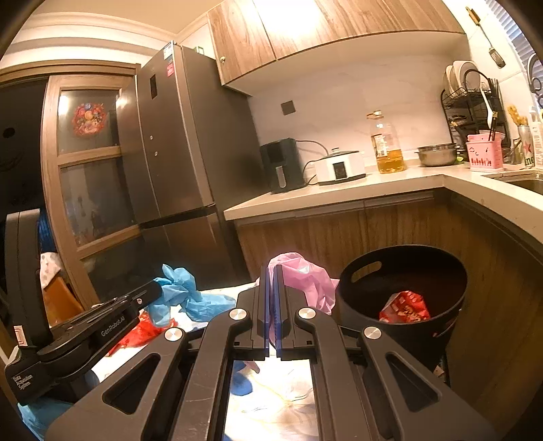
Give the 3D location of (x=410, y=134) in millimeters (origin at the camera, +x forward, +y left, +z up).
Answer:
(1002, -862, 539)

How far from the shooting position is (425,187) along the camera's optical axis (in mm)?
603

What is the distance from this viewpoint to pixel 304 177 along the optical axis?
4.203 feet

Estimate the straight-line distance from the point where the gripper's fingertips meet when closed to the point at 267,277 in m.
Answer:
0.01

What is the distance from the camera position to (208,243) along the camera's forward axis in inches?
37.90

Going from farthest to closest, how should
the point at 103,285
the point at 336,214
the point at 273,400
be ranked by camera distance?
the point at 103,285, the point at 336,214, the point at 273,400

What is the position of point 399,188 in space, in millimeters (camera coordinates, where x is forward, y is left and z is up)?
(653, -472, 121)

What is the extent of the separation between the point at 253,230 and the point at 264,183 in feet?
1.71

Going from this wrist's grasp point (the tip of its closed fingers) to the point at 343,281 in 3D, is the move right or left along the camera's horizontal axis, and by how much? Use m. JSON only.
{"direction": "right", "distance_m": 0.123}

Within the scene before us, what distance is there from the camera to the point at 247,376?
24.3 centimetres

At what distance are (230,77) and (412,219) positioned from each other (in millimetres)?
1197

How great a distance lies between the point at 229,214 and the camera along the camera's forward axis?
996mm

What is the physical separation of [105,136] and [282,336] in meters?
1.71

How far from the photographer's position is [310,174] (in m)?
1.27

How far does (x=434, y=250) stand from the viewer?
11.77 inches

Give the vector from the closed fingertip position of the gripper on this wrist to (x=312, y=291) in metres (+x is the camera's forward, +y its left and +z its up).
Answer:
(0.006, -0.028, -0.010)

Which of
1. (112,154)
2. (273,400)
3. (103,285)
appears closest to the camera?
(273,400)

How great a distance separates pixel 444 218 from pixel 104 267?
1.82m

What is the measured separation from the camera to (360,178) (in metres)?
0.94

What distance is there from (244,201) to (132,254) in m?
0.89

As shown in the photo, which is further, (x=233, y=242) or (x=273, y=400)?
(x=233, y=242)

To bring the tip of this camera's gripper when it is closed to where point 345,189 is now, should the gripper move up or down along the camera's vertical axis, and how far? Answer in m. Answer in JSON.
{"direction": "up", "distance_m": 0.159}

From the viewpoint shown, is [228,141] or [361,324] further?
[228,141]

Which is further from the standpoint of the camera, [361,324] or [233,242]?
[233,242]

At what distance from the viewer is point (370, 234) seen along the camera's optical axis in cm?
76.5

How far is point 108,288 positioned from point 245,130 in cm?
139.7

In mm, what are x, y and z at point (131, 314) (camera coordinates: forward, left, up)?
(118, 102, -68)
